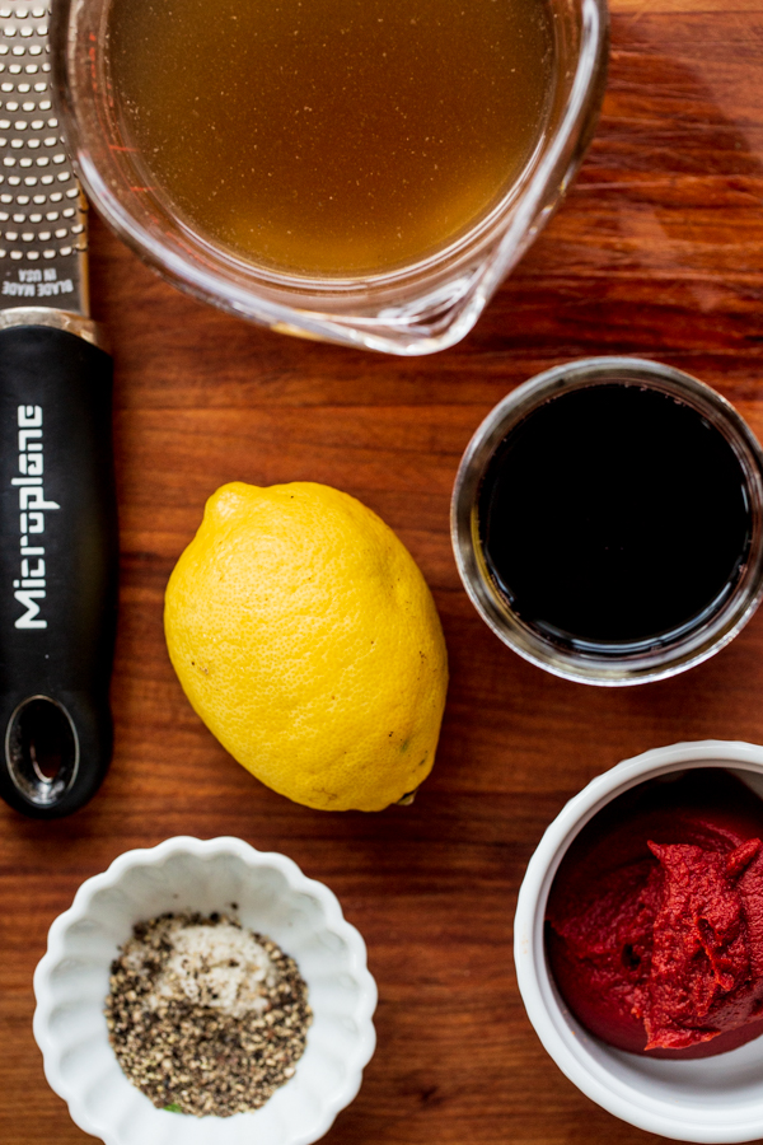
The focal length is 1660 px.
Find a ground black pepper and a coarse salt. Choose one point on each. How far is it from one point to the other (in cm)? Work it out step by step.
Ground black pepper: at (202, 1031), depth ≈ 41.1 cm
Coarse salt: at (214, 968), depth ≈ 41.2 cm
Gap in the image plane ≈ 1.5 cm
Depth gap = 41.2 − 41.1 = 0.1 cm
Straight-line distance = √(gap in the image plane² + depth gap²) = √(1.5² + 0.1²) = 1.5 cm
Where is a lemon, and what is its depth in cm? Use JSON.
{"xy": [309, 645], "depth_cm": 36.9}
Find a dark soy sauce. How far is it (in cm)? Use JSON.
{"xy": [616, 518], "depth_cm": 38.6}
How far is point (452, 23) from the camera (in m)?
0.362
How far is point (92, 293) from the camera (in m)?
0.406
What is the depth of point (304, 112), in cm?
36.5
